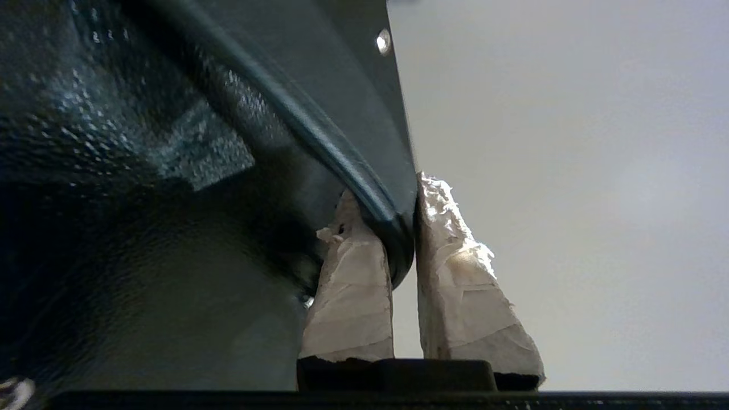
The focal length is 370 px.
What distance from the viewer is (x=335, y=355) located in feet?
0.233

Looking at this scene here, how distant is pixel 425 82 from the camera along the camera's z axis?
1.202 ft
